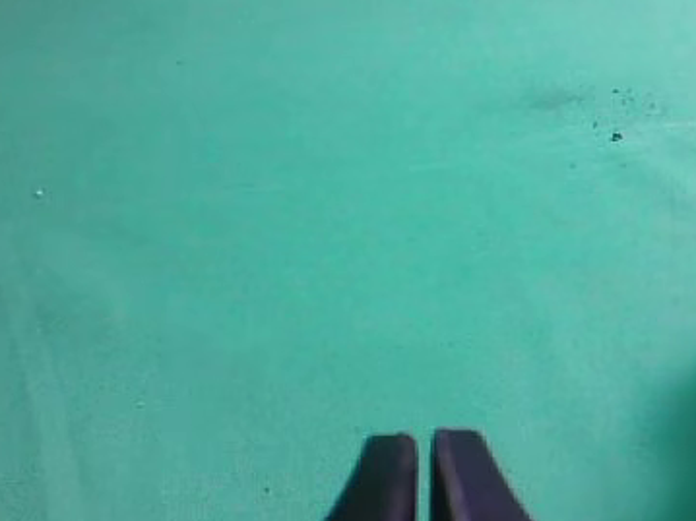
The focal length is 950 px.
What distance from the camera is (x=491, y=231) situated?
0.361 meters

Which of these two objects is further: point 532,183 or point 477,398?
point 532,183

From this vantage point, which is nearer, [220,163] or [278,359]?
[278,359]

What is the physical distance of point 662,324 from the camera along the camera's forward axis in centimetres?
31.4

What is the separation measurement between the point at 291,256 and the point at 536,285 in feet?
0.310

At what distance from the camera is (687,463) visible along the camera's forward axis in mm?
274

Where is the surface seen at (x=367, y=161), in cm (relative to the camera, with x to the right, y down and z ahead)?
(0.8, -4.2, 40.4)

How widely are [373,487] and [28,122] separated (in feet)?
1.319

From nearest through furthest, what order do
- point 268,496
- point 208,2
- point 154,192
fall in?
point 268,496
point 154,192
point 208,2

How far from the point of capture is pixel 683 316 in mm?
315

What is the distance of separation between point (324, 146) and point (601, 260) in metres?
0.137

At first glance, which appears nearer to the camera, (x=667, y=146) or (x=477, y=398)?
(x=477, y=398)

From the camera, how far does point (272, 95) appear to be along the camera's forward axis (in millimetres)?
453

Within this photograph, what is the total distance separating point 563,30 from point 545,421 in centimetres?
23.8

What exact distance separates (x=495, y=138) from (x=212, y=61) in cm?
16.1

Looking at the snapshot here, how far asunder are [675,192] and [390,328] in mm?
126

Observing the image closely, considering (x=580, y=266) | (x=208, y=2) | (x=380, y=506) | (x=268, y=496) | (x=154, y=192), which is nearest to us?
(x=380, y=506)

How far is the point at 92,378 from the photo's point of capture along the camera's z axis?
0.335 meters

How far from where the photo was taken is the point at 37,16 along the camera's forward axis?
0.543 meters

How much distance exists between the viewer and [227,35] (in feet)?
1.641

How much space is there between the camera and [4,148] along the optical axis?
44.8cm

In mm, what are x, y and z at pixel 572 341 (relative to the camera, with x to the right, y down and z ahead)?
(75, 27, 314)

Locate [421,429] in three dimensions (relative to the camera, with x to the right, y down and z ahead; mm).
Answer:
(21, 49, 275)
